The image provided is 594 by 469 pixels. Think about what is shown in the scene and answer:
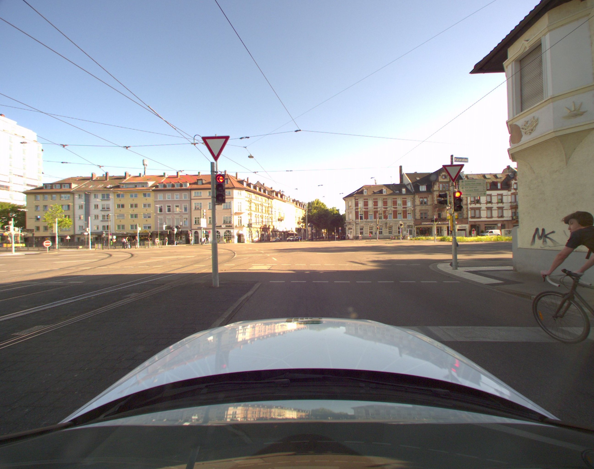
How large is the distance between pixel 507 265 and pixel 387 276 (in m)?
5.69

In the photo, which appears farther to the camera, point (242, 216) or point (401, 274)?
point (242, 216)

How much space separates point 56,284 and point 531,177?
1534 cm

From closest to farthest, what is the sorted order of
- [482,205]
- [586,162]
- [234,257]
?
[586,162] → [234,257] → [482,205]

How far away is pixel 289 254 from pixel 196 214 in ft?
166

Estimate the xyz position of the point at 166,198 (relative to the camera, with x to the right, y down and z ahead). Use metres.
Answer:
(-35.53, -8.89, 58.49)

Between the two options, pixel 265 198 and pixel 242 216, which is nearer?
pixel 242 216

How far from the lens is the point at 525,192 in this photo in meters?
7.29

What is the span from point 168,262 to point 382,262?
462 inches

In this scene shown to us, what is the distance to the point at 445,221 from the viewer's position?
55.0 metres

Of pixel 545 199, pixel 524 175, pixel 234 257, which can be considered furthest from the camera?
pixel 234 257

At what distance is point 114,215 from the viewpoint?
58.4 metres

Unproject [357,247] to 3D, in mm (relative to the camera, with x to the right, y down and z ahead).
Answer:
(5637, 1425, 22354)

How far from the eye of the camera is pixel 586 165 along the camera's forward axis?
569 cm

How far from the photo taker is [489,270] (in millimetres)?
8220

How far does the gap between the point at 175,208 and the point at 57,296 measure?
198 ft

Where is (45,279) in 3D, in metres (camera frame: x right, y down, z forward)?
(-9.22, 1.65, 8.00)

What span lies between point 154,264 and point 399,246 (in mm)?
20562

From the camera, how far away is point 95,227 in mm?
59013

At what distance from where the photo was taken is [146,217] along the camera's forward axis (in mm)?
58590

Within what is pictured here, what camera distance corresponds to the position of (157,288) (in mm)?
6077

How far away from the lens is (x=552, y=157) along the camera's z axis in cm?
635

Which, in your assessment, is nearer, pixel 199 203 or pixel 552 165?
pixel 552 165
